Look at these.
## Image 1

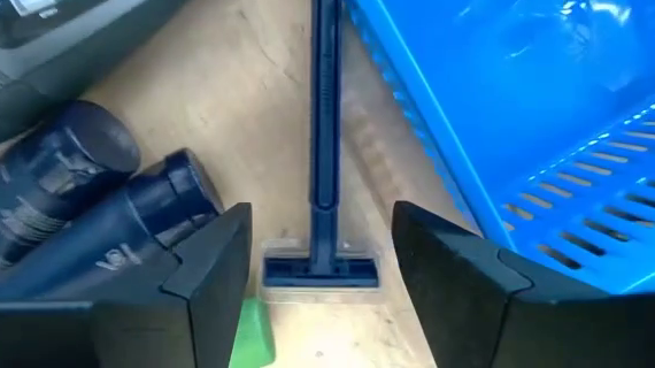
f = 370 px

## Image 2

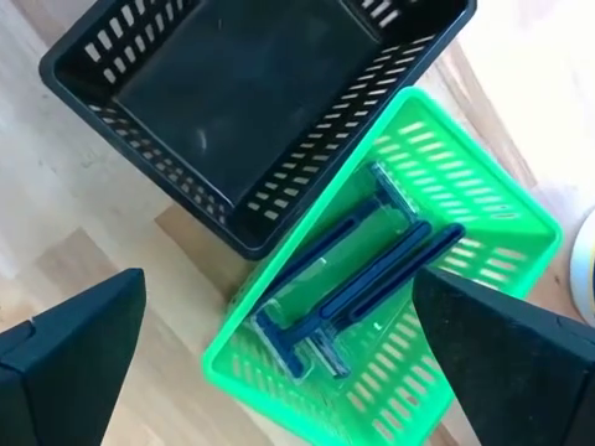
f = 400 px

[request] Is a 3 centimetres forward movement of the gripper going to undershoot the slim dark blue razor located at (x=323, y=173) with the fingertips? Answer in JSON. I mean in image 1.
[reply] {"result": false}
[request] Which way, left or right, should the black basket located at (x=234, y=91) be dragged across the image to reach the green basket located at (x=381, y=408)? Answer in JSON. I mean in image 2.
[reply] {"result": "right"}
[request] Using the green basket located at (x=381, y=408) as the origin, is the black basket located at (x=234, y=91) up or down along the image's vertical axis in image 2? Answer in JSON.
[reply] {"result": "up"}
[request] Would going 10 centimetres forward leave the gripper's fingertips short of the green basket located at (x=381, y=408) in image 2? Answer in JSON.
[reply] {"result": false}
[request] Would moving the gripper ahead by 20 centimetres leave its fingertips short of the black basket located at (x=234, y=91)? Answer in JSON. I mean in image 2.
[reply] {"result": false}
